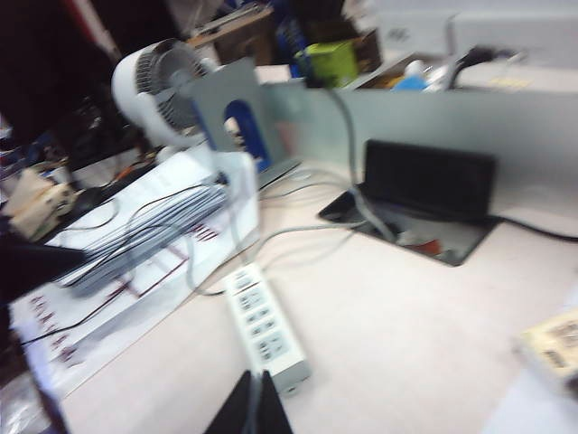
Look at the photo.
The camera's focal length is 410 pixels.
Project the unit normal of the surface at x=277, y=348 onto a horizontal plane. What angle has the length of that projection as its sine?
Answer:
1°
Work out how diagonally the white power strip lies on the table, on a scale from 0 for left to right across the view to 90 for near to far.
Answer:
70°
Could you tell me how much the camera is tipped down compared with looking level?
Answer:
31°
